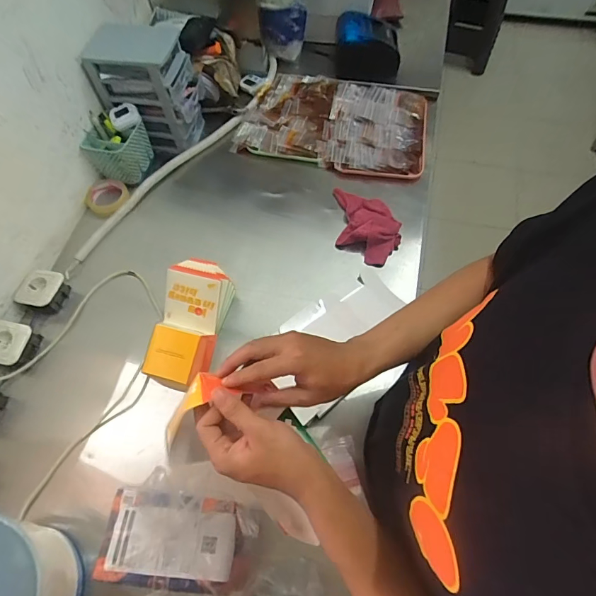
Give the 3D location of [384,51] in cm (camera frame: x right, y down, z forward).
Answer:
(24.0, -68.3, 112.1)

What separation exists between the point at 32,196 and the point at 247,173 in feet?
1.578

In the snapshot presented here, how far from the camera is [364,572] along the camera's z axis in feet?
1.167

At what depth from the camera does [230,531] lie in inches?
21.89

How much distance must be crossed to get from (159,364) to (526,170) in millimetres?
1904

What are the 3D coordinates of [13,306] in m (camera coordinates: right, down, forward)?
(-0.574, 0.018, 0.818)

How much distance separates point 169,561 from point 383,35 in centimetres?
126.5

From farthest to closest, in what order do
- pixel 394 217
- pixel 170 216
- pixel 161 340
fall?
pixel 170 216, pixel 394 217, pixel 161 340

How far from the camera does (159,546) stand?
54.2cm

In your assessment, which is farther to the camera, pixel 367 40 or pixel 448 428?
pixel 367 40

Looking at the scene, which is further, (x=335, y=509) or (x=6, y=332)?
(x=6, y=332)

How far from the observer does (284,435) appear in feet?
1.230

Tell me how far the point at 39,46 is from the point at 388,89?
31.42 inches

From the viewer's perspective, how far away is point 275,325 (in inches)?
33.17

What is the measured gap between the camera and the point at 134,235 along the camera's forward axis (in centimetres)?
95.6

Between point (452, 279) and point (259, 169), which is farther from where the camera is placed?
point (259, 169)

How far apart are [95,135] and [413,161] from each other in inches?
29.71

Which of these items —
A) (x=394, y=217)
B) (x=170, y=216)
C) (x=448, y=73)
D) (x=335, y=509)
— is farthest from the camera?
(x=448, y=73)

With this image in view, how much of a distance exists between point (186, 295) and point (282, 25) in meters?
0.805

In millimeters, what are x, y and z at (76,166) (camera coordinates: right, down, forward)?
(-500, -297, 915)

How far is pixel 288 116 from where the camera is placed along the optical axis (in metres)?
1.076

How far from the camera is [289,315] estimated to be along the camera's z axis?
0.837 m

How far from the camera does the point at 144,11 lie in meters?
1.064
